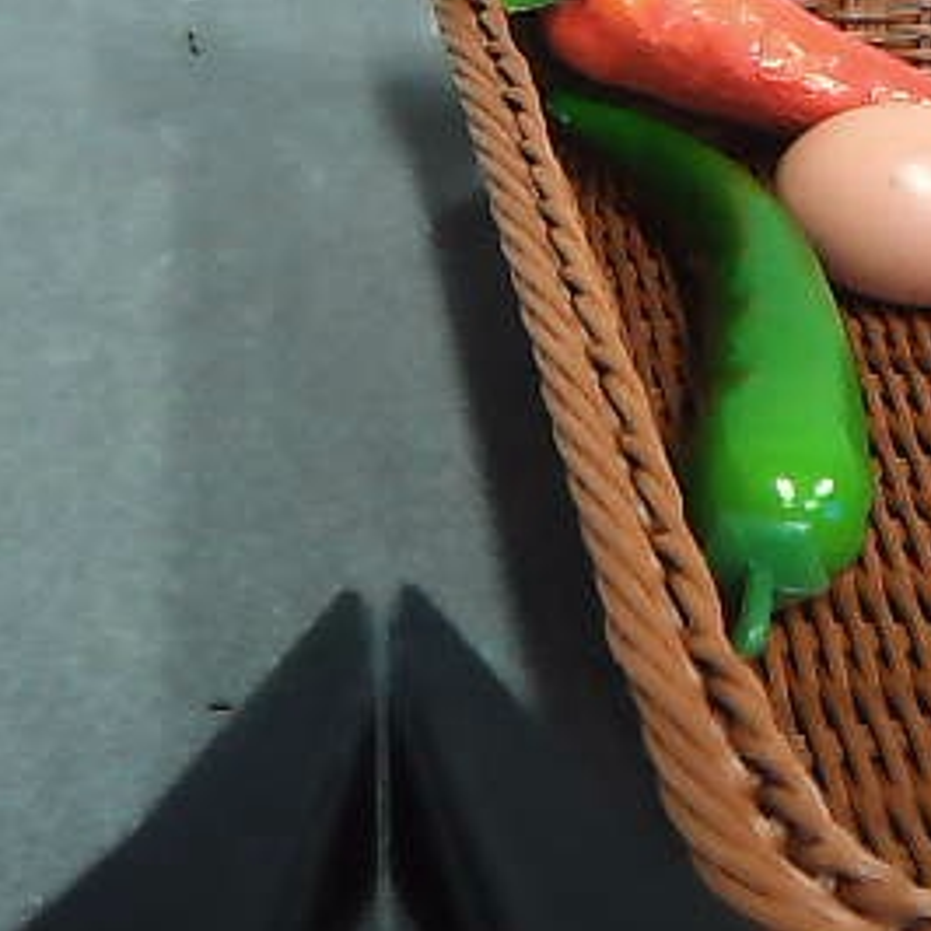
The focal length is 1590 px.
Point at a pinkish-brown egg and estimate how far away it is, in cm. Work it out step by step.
Location: (929, 204)
Edges: (920, 106), (920, 302)
Apparent size = 302 - 106 = 196 px
Actual size: about 4.2 cm
Depth = focal length * actual size / apparent size = 1590 * 4.2 / 196 = 34.1 cm
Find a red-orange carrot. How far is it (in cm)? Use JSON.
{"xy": [673, 19], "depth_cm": 35.6}
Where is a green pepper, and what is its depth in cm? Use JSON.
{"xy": [782, 477], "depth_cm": 25.8}
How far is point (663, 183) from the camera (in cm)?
35.9
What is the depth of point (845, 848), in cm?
17.3
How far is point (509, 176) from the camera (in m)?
0.291
